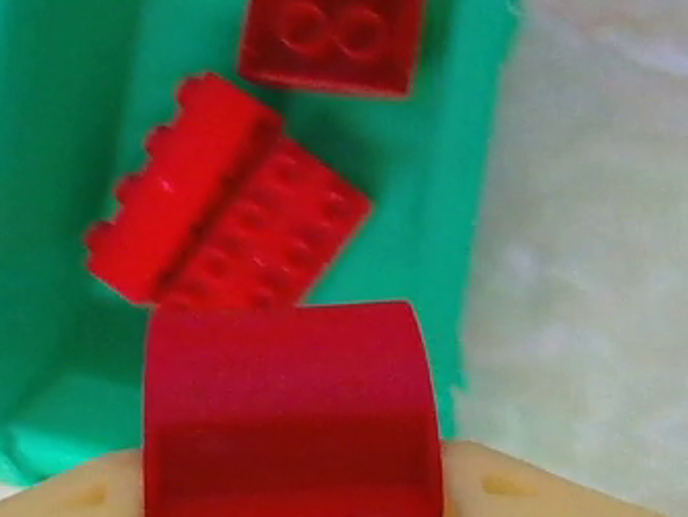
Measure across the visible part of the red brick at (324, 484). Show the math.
True size: about 3.0 cm
Edge pixels: (143, 484), (443, 484)
Size in pixels = 443 - 143 = 300 px
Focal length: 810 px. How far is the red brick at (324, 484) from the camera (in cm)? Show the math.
Depth = focal length * true size / size in pixels = 810 * 3.0 / 300 = 8.1 cm
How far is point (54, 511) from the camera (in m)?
0.076
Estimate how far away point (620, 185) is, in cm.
22.3
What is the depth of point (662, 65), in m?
0.222
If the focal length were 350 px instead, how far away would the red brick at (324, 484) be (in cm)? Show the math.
Depth = focal length * true size / size in pixels = 350 * 3.0 / 300 = 3.5 cm
